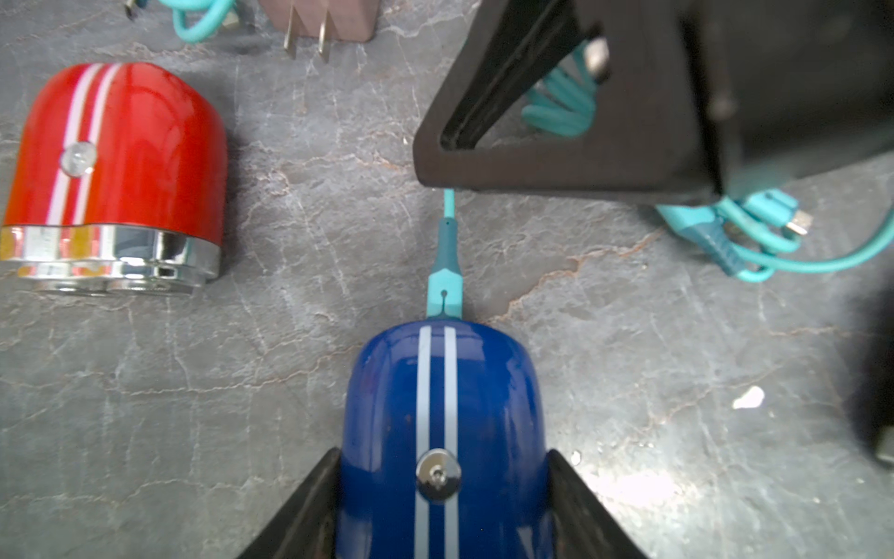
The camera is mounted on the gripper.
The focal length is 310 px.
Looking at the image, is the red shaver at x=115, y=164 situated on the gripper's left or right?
Left, as far as I can tell.
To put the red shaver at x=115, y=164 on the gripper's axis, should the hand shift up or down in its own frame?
It's up in the gripper's frame.
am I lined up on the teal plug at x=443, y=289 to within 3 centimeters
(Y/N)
N
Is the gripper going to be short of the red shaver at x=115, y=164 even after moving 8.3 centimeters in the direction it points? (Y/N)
N
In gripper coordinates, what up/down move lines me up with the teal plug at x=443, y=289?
You'd move 4.2 centimeters up.
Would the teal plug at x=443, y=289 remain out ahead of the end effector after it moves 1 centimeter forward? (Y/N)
Y
